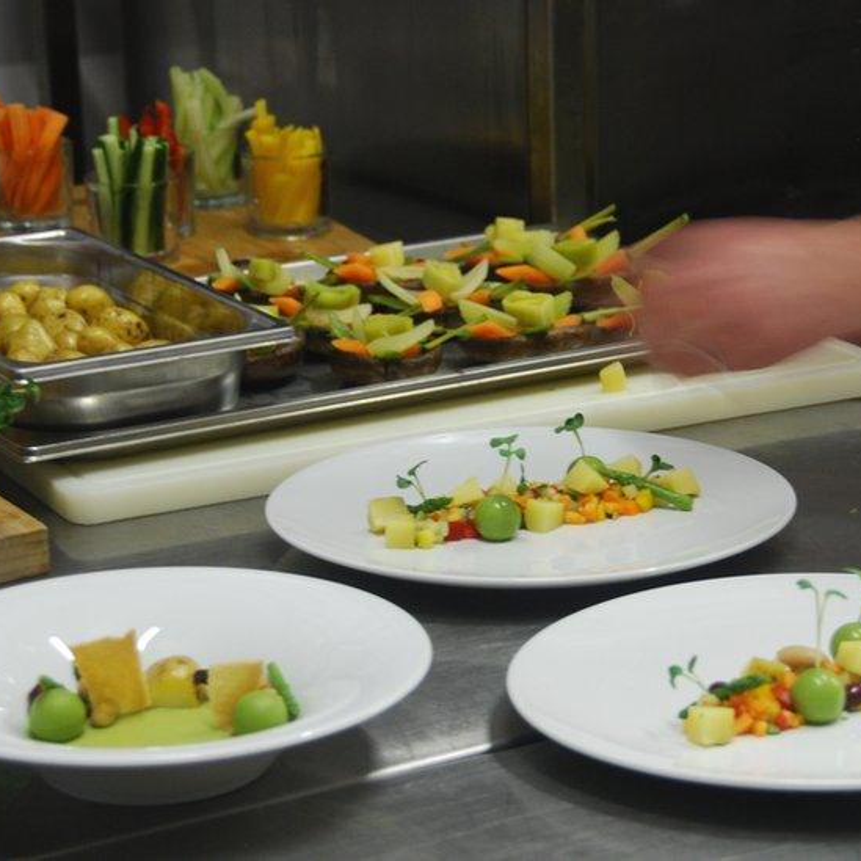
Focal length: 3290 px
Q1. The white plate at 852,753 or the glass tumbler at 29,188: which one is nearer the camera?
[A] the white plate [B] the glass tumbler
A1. A

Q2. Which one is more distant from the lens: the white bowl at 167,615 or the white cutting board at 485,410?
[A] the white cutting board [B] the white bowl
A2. A

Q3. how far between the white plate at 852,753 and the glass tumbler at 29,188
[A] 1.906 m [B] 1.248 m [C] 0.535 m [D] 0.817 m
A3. B

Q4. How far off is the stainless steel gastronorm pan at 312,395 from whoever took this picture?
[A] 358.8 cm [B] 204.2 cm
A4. B

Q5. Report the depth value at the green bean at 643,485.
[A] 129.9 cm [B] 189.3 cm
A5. B

